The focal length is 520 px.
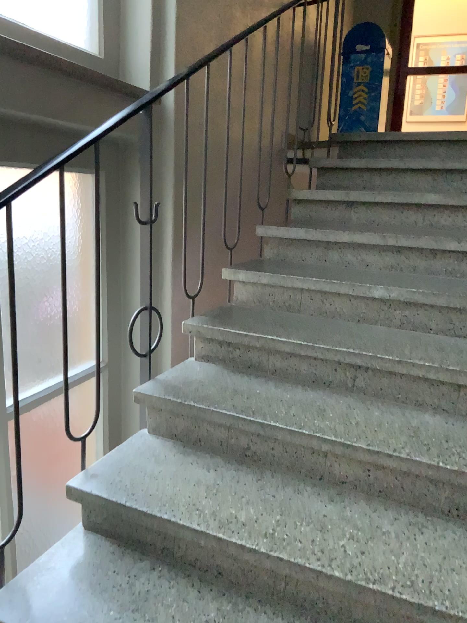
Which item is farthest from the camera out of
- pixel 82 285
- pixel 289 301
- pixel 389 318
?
pixel 289 301

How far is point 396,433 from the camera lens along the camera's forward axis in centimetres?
145

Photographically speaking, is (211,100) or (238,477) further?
(211,100)

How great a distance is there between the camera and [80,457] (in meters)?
1.66

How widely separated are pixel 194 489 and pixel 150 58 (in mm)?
1726

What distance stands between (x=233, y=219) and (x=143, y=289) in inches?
20.4

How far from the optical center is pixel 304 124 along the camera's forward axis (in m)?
3.01

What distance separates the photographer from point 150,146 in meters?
2.25

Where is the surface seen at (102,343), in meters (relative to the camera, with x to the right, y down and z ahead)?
(-0.41, 0.12, 1.64)

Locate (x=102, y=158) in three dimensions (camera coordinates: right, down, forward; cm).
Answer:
(-56, -63, 223)

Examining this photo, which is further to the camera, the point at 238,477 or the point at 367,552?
the point at 238,477

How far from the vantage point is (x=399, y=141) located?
281 cm

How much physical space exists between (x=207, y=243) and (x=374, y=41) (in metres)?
3.24

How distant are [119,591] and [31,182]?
3.34 feet

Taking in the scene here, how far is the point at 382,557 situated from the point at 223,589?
40 centimetres

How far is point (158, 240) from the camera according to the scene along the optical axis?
2.33 meters

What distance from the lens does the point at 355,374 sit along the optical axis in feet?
5.62

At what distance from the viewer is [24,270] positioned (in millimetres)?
1264

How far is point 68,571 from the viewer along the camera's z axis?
52.4 inches

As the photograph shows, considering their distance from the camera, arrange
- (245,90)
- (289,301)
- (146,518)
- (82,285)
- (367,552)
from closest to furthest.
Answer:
(367,552), (146,518), (82,285), (289,301), (245,90)

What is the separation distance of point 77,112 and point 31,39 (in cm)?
29

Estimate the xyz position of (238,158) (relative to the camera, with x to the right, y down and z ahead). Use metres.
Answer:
(0.03, -0.64, 2.25)
